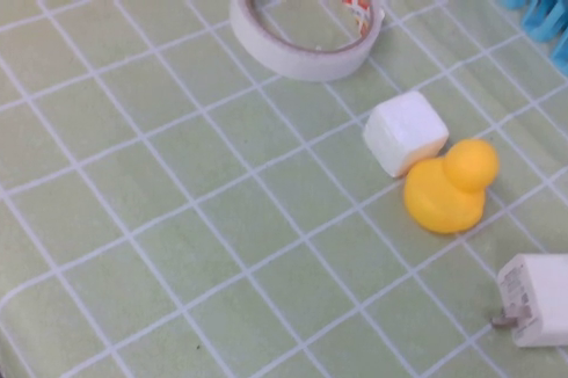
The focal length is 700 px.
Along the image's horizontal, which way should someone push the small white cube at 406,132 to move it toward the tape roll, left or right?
Left.

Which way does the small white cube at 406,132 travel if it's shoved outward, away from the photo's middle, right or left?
Right.

